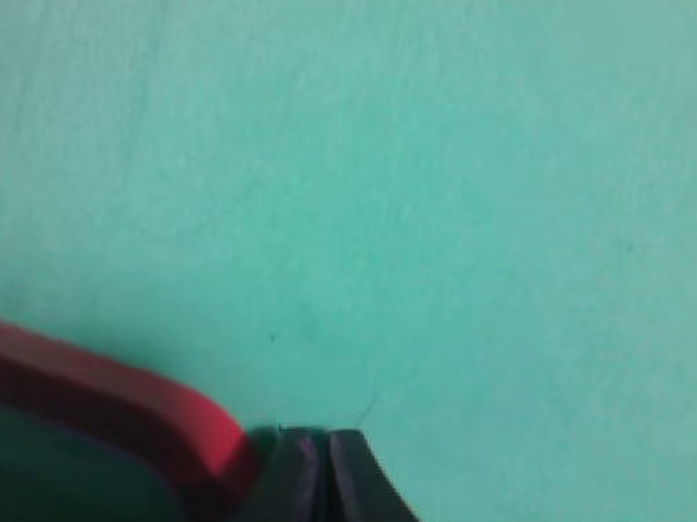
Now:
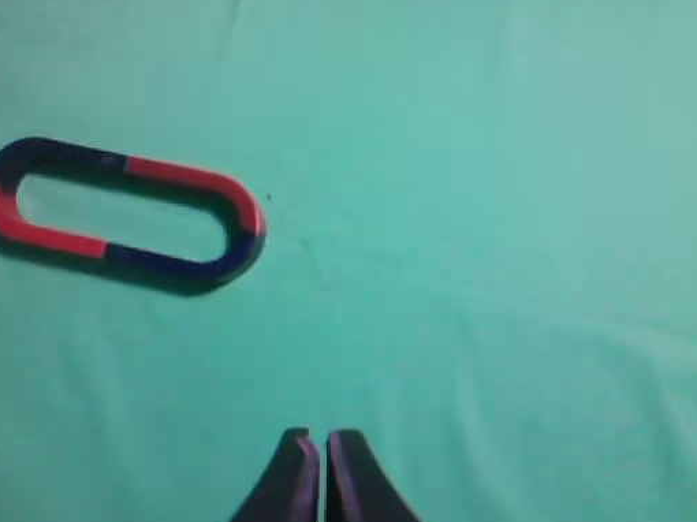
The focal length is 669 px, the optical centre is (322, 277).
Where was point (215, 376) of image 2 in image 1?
out of view
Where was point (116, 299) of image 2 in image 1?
out of view
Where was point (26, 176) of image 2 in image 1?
out of view
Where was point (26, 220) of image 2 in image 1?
out of view
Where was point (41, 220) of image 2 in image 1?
out of view
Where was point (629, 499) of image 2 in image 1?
out of view
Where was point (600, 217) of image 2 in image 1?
out of view
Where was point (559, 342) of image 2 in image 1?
out of view
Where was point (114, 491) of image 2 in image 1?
out of view
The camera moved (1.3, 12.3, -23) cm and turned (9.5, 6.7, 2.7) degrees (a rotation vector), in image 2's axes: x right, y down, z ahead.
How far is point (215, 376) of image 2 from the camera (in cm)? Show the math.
In image 1: out of view, so can't triangulate
Depth by eye ≈ 38.2 cm
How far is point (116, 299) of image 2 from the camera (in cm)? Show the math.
In image 1: out of view, so can't triangulate
Depth by eye ≈ 38.9 cm
